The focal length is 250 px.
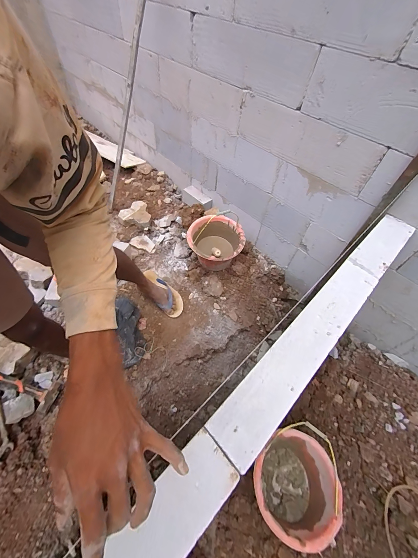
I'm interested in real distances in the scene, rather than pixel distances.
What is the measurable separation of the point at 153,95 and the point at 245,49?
72.4 cm

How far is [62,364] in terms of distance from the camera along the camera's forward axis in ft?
3.45

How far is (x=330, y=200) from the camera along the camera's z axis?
996 millimetres

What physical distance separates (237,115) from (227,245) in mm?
625

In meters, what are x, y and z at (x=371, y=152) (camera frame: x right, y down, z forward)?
(0.541, -0.432, 0.798)

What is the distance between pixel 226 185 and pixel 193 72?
563mm

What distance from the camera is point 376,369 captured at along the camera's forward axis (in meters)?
1.27

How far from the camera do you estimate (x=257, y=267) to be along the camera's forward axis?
140.0cm

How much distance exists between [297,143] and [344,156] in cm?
18.8

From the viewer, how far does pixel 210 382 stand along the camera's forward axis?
125.4 cm

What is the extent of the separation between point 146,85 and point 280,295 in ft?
4.88

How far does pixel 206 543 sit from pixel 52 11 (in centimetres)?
285.7

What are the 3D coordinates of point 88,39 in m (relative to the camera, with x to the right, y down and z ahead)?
(-0.779, -1.560, 1.370)

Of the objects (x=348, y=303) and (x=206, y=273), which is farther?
(x=206, y=273)

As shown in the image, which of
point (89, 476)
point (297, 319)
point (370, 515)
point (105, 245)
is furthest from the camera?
point (370, 515)

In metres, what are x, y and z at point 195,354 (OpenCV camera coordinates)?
(-0.066, 0.325, 1.207)

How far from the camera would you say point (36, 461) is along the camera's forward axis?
0.91 meters

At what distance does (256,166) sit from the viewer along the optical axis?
3.758 feet

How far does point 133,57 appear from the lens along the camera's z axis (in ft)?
3.22

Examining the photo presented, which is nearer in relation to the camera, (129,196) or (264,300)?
(264,300)

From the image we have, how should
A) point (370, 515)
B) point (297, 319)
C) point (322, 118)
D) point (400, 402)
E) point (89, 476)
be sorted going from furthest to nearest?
point (400, 402)
point (370, 515)
point (322, 118)
point (297, 319)
point (89, 476)

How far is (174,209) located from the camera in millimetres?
1598

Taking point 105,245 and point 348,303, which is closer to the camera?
point 105,245
